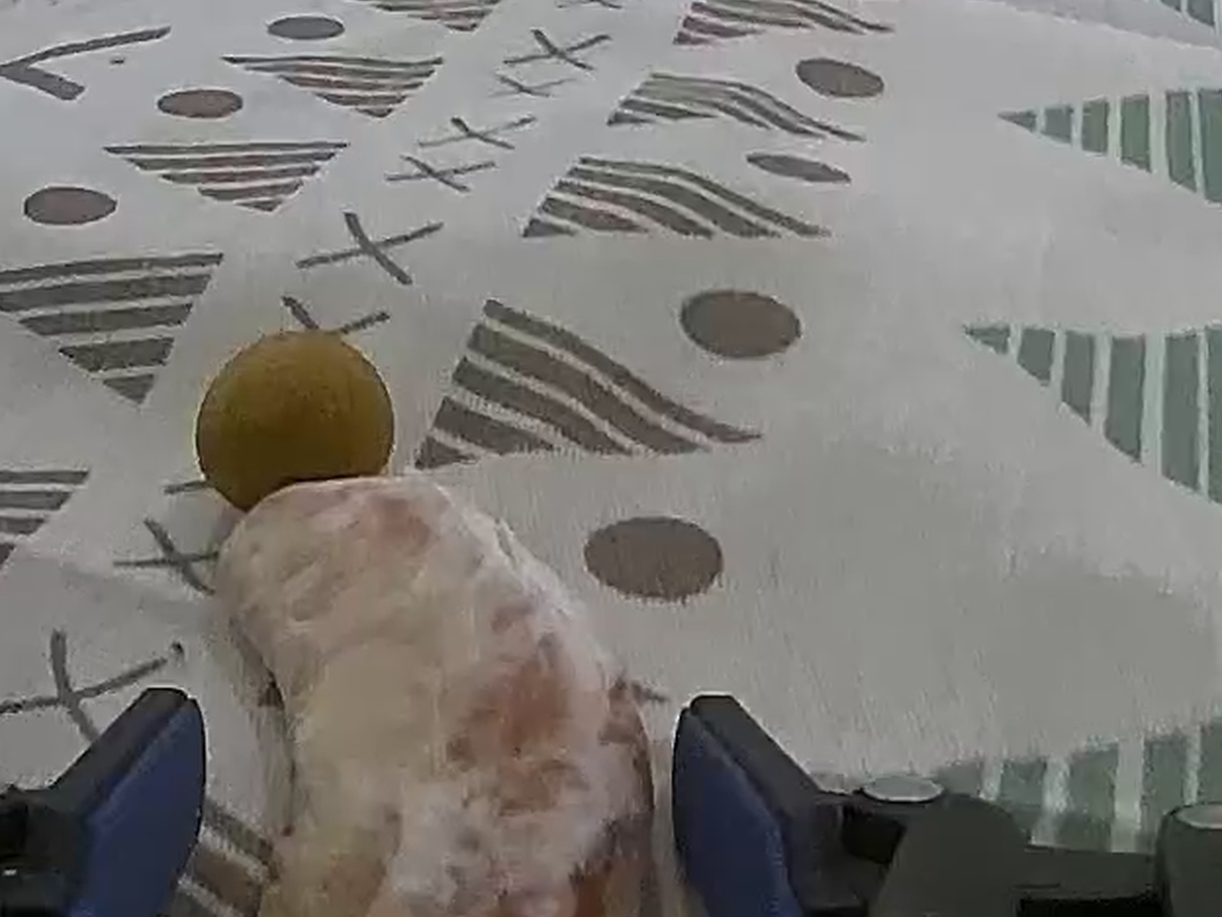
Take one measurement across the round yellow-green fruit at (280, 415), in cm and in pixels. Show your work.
True size ≈ 2.8 cm
Edges: (193, 440), (385, 387)
Size in pixels = √((385 − 193)² + (440 − 387)²) = 199 px
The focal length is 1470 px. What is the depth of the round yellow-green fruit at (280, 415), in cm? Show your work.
Depth = focal length × true size ÷ size in pixels = 1470 × 2.8 ÷ 199 = 20.7 cm
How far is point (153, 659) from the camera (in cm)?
19.2
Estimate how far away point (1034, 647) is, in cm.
17.5
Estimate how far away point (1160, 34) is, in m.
0.307
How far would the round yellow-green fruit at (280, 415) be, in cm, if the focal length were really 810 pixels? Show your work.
Depth = focal length × true size ÷ size in pixels = 810 × 2.8 ÷ 199 = 11.4 cm
